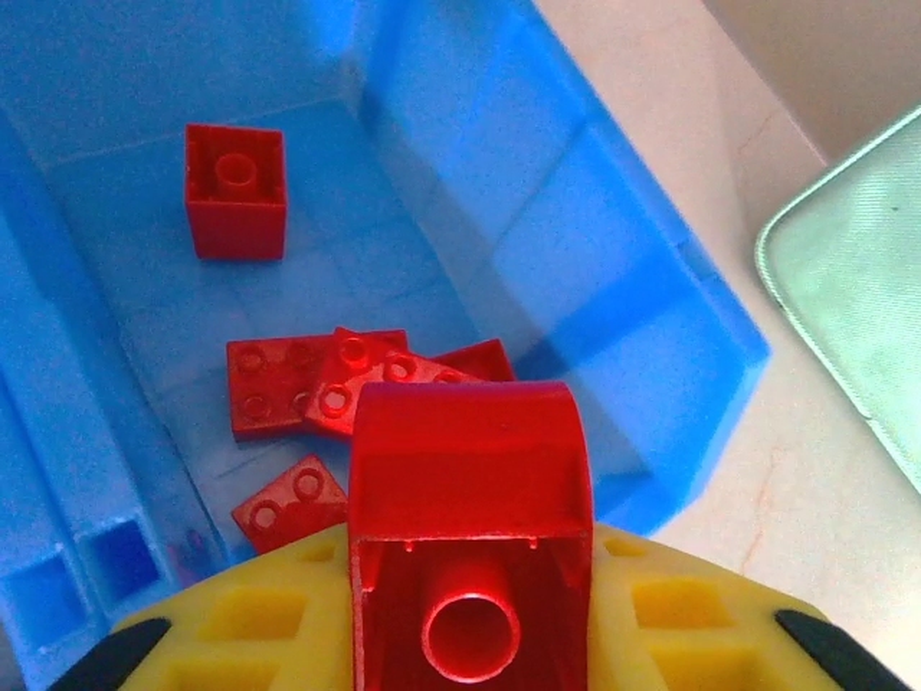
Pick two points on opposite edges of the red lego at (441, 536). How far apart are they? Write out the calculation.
True size ≈ 2.9 cm
Edges: (348, 536), (590, 536)
Apparent size = 590 − 348 = 242 px
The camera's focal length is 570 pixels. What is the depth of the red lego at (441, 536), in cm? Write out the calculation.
Depth = focal length × true size / apparent size = 570 × 2.9 / 242 = 6.8 cm
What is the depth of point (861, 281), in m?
0.27
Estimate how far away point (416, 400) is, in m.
0.08
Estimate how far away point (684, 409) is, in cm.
16.6
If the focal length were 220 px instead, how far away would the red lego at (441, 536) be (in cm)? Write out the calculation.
Depth = focal length × true size / apparent size = 220 × 2.9 / 242 = 2.6 cm
